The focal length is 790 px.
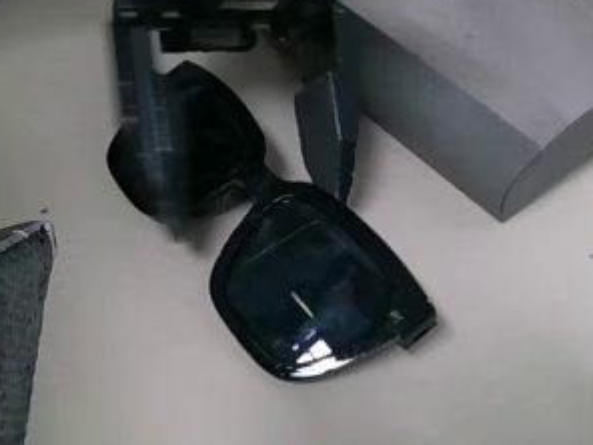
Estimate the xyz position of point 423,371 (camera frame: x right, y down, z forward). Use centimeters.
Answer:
(3.7, 4.4, 23.8)

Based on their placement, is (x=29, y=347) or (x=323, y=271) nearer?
(x=29, y=347)

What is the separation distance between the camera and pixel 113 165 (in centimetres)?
27.9

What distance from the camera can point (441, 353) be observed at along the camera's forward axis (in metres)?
0.244

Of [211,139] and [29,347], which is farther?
[211,139]

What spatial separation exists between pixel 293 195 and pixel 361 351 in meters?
0.056

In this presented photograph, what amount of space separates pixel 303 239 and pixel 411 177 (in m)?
0.069

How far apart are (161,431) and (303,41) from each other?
5.81 inches

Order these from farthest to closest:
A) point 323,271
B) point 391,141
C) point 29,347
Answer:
point 391,141 → point 323,271 → point 29,347

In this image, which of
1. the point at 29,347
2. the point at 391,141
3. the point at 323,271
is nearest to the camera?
the point at 29,347

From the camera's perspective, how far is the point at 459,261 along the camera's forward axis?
0.270 meters

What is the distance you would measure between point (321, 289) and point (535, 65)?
0.156 meters

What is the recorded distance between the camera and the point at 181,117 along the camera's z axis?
265 mm

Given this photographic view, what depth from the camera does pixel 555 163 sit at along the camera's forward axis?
0.284 m

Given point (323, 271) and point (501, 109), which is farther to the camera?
point (501, 109)

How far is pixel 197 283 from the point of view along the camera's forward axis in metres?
0.256

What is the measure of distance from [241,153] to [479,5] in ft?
0.467

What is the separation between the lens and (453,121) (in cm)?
28.2

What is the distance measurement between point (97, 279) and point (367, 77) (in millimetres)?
128

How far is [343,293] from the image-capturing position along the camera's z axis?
23.6 cm

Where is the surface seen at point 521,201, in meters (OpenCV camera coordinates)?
(0.079, -0.008, 0.284)

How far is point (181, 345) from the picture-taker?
0.239 metres

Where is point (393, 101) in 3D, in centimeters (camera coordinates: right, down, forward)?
(3.6, -4.6, 29.9)
